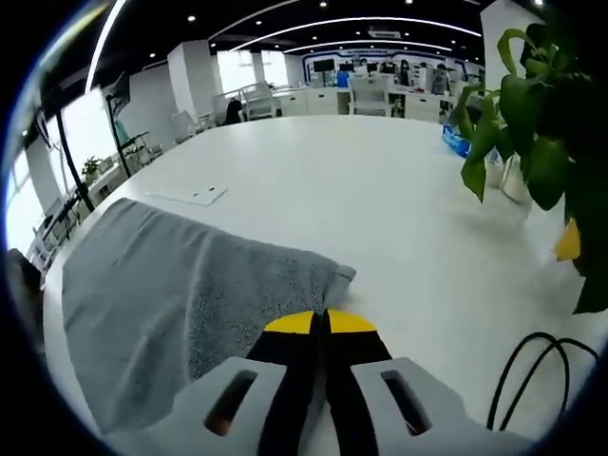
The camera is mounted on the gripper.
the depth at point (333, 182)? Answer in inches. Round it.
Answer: 11
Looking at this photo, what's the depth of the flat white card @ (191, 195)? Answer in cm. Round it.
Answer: 32
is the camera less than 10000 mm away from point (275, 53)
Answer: Yes
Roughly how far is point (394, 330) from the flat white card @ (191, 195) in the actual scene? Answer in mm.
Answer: 375
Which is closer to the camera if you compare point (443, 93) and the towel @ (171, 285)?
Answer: towel @ (171, 285)
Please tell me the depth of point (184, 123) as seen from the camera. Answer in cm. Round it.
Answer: 256
